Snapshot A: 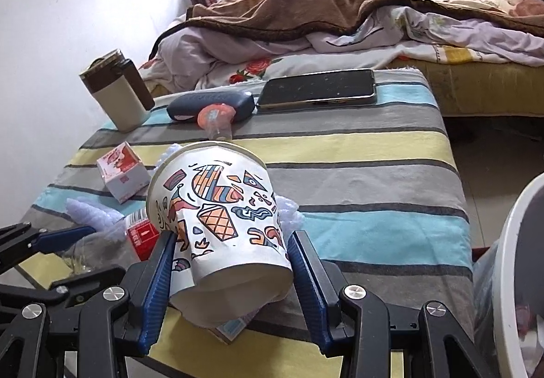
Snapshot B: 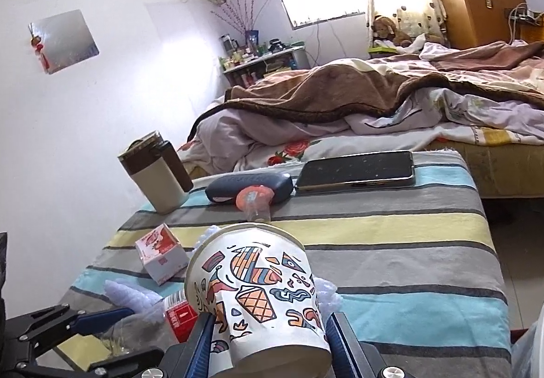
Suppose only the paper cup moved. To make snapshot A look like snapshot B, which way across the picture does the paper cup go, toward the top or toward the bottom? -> toward the bottom
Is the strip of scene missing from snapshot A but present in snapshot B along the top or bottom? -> top
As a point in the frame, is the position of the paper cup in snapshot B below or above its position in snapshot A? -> below
